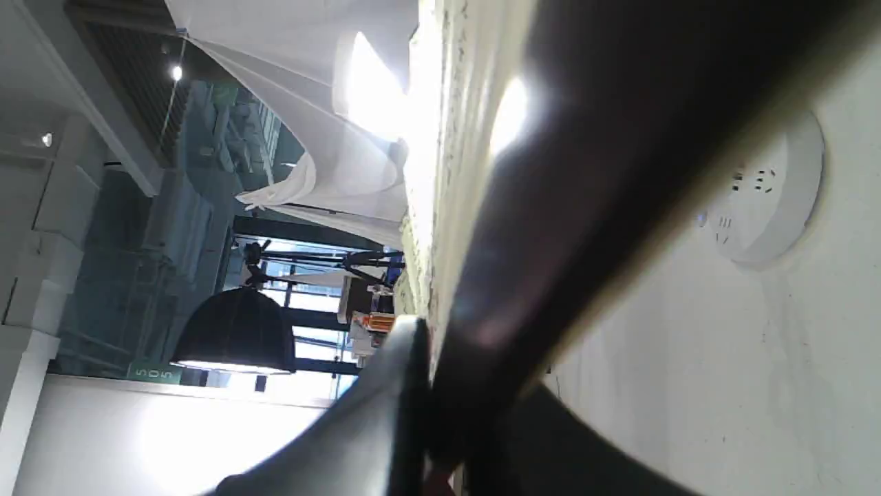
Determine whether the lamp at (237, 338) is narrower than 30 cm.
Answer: No.
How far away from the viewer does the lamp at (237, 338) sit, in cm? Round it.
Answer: Depth: 406 cm.
